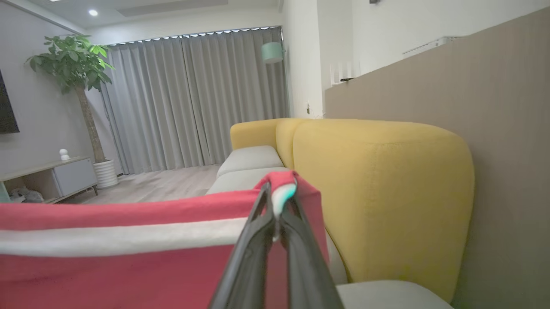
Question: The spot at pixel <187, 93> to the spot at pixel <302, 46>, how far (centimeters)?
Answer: 203.2 cm

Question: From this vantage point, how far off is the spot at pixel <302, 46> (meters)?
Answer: 2.125 m

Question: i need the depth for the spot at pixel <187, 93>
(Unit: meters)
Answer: 3.315 m

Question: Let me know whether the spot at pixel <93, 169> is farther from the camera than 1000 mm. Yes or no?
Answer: yes

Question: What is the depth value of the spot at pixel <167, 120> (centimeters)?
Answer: 338.2 cm

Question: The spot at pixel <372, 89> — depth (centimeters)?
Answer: 98.7 cm

